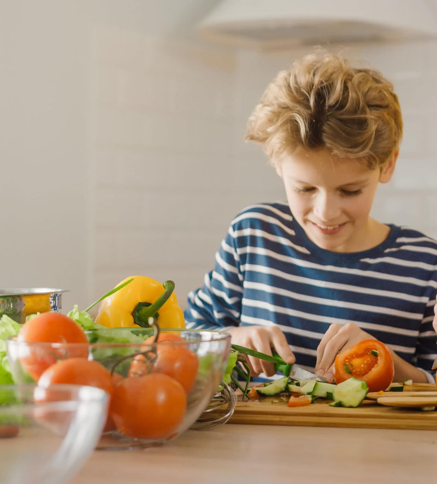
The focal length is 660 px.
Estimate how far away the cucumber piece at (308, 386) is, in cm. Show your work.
Endpoints: (300, 387), (314, 387)
True size ~ 2.0 cm
Size in the image = 314 - 300 = 14 px
Depth = focal length * true size / size in the image = 660 * 2.0 / 14 = 94.3 cm
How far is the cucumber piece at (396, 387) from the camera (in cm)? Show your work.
Endpoints: (387, 390), (403, 390)
True size ~ 2.4 cm
Size in the image = 403 - 387 = 16 px
Depth = focal length * true size / size in the image = 660 * 2.4 / 16 = 99.0 cm
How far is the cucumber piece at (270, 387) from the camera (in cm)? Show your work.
Endpoints: (256, 391), (288, 378)
True size ~ 4.9 cm
Size in the image = sqrt((288 - 256)**2 + (391 - 378)**2) = 35 px
Depth = focal length * true size / size in the image = 660 * 4.9 / 35 = 92.4 cm
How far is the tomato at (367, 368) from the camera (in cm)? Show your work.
Endpoints: (333, 365), (393, 365)
True size ~ 8.8 cm
Size in the image = 393 - 333 = 60 px
Depth = focal length * true size / size in the image = 660 * 8.8 / 60 = 96.8 cm
